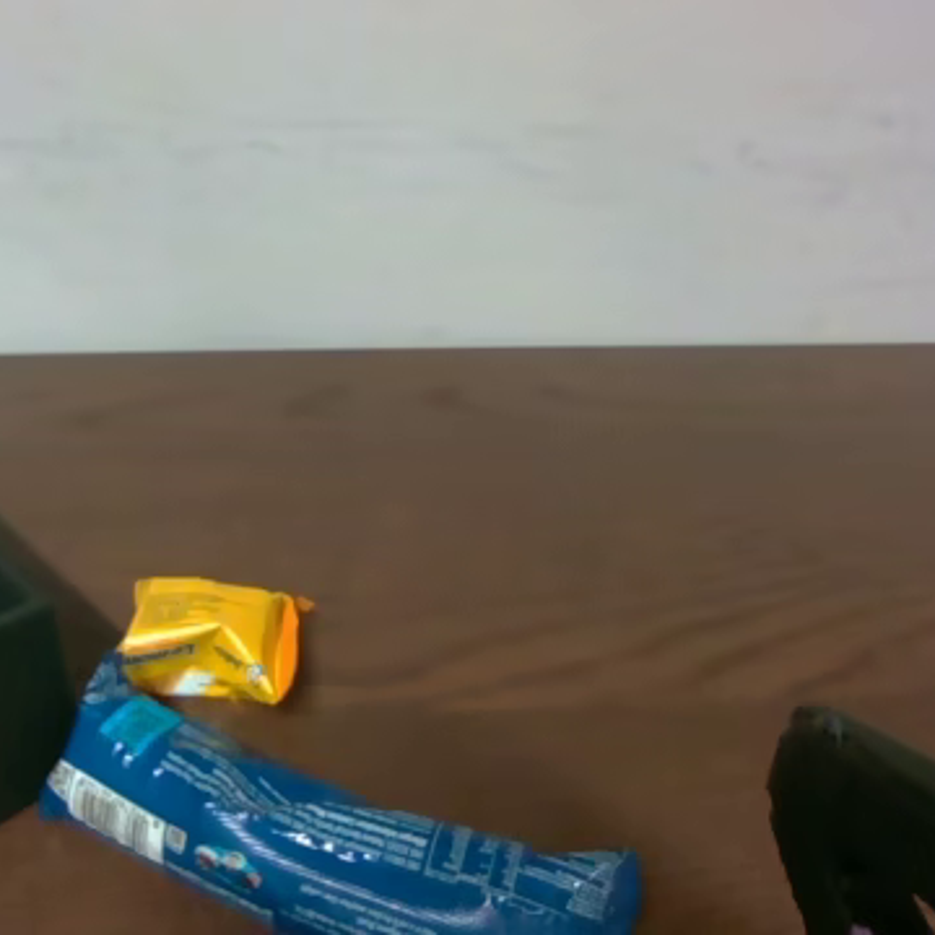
To point directly at the blue packet at (328, 866), which way does the arm need to shift in the wrist camera view, upward or downward? -> down
How far are the fingers' ends from the yellow packet at (206, 648)? -> 222 mm
What is the forward (approach-axis) distance from the jaw tips to the blue packet at (328, 866)? -> 86 mm
